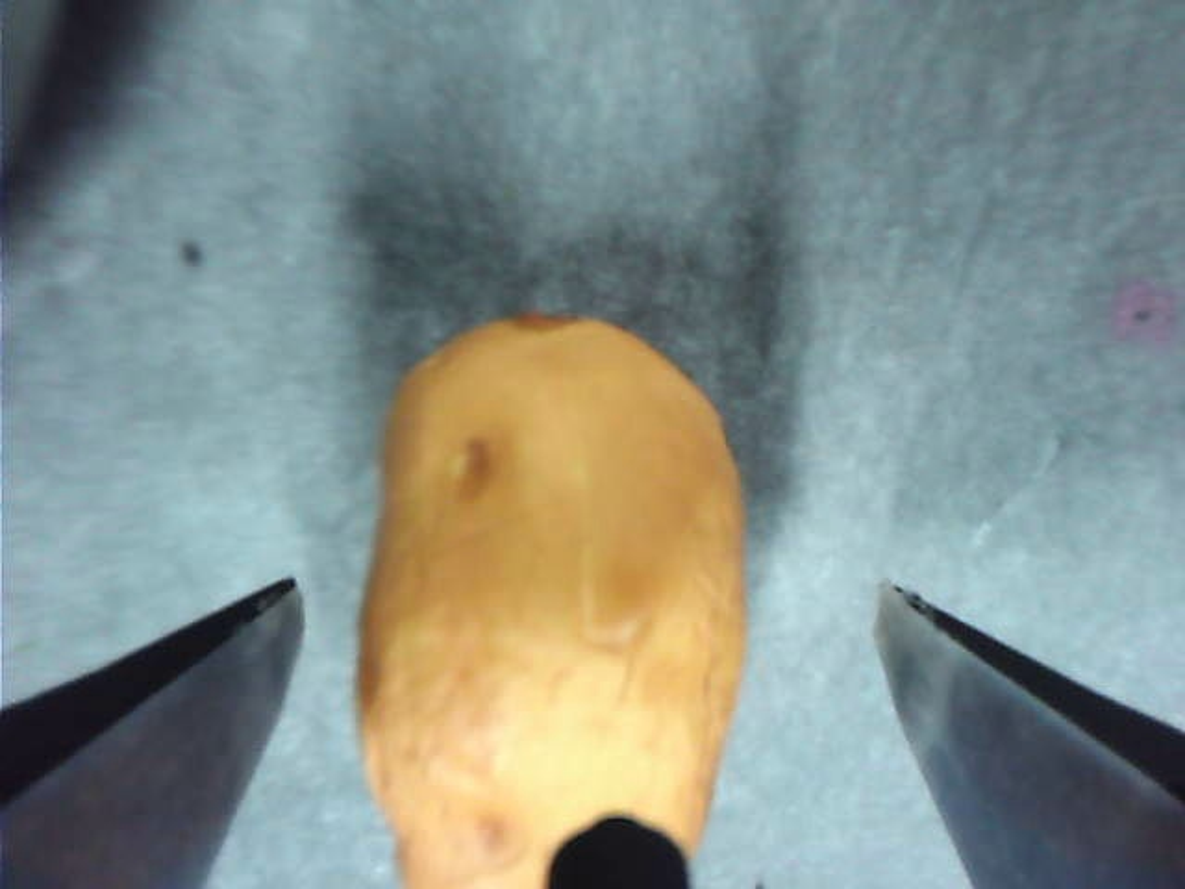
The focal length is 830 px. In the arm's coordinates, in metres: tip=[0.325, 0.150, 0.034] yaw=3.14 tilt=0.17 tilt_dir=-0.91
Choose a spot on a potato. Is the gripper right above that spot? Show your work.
Potato: at (550, 593)
Going straight down, the gripper lands at: (606, 603)
Error right in the image ≈ -0.004 m
Error up in the image ≈ 0.015 m
Image right, in the arm's axes = (cos(yaw), sin(yaw)) = (cos(3.14), sin(3.14)) = (-1.000, 0.002)
Image up, in the arm's axes = (-sin(yaw), cos(yaw)) = (-0.002, -1.000)
Move = error right × image right + error up × image up = -0.004 × (-1.000, 0.002) + 0.015 × (-0.002, -1.000) = (0.004, -0.015) m
Goal = tip + move = (0.325, 0.150) + (0.004, -0.015) = (0.329, 0.135) m
Length of the move = √(0.004² + (-0.015)²) = 0.016 m
Lined up (within 0.02 m)? 0.016 < 0.02, so yes
